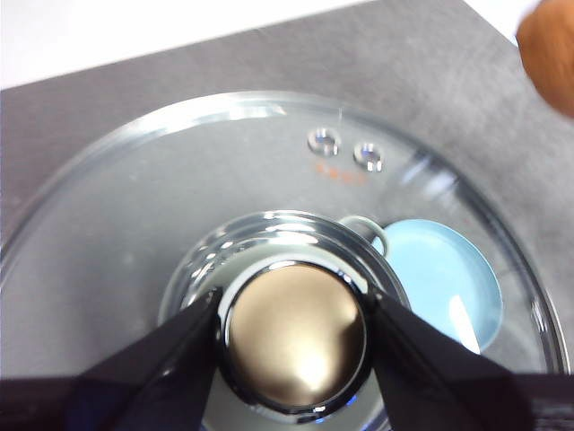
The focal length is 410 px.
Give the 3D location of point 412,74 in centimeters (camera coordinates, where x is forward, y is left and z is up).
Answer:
(82.3, -23.8, 28.6)

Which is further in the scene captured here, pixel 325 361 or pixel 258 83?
pixel 258 83

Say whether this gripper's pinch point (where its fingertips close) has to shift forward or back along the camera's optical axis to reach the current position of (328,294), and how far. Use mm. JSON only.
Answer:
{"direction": "back", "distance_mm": 25}

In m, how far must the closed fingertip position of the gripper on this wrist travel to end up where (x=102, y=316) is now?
0.417

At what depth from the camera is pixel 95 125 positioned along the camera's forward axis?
0.616 metres

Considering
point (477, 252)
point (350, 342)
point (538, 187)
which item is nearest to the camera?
point (350, 342)

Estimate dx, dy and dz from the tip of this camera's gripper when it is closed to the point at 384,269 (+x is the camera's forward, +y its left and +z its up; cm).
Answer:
(22.6, -8.0, -2.1)

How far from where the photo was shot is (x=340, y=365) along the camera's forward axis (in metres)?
0.102

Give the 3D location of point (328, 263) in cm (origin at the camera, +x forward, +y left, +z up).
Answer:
(11.2, -1.0, -1.3)

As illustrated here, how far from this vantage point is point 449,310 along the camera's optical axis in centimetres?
56.5

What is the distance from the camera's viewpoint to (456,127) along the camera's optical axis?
0.764 metres

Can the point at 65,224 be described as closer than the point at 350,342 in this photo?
No

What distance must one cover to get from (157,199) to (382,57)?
55.4 cm

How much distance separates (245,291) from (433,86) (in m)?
0.815

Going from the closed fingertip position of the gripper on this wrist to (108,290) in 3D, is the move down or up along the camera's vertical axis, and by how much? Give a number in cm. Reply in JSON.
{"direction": "down", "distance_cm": 6.2}

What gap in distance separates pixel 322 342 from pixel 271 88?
67.8 cm

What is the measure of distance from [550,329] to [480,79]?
777mm

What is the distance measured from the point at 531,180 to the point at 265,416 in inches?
30.34

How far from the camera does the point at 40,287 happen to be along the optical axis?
479 mm

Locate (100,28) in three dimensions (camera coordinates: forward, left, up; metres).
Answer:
(0.637, 0.300, 0.292)

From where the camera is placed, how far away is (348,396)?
10.1cm

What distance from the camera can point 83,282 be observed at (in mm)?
487

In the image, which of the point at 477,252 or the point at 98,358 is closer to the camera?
the point at 98,358

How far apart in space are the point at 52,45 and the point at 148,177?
10.45 inches

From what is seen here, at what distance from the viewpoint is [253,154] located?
62.1 cm

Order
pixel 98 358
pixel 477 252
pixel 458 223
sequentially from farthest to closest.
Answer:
pixel 458 223 → pixel 477 252 → pixel 98 358

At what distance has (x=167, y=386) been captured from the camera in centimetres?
8.3
